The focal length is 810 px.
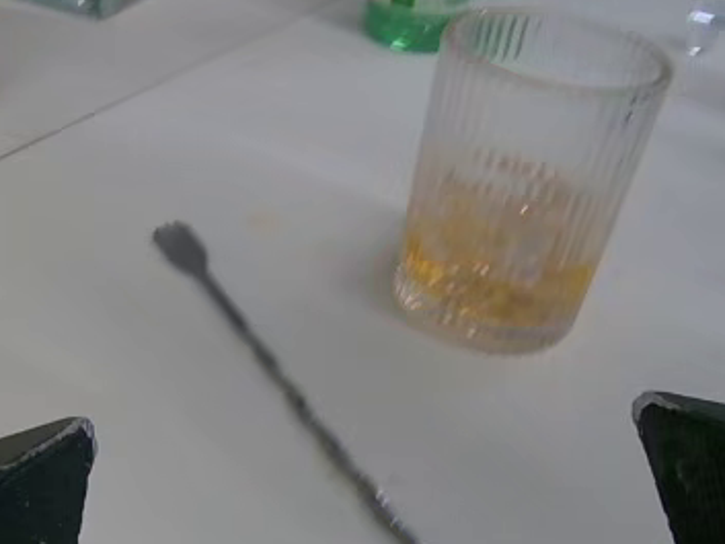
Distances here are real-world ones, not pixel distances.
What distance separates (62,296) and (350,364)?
10.4 centimetres

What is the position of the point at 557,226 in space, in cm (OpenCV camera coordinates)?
(5.8, -1.3, 25.2)

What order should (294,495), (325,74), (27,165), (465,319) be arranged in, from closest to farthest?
(294,495), (465,319), (27,165), (325,74)

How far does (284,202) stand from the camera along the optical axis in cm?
34.3

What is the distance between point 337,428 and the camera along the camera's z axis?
243mm

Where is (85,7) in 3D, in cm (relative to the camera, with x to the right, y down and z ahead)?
(-16.1, -15.2, 47.2)

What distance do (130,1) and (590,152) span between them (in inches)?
13.93

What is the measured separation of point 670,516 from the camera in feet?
0.312

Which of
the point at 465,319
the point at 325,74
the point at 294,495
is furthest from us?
the point at 325,74

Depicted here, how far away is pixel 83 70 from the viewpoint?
16.75 inches

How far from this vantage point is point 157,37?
471 mm

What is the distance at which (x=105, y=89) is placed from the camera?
0.411 metres

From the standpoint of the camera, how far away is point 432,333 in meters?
0.284

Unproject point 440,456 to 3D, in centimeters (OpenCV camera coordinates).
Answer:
(2.3, 5.5, 23.8)

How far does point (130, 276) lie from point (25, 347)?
0.163 feet

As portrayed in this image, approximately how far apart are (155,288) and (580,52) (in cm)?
16.4

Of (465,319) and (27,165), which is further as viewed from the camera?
(27,165)

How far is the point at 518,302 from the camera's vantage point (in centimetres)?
26.7

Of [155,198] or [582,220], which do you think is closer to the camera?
[582,220]

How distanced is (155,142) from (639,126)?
0.217 meters

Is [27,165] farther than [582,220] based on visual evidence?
Yes

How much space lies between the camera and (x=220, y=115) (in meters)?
0.400

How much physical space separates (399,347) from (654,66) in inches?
4.55
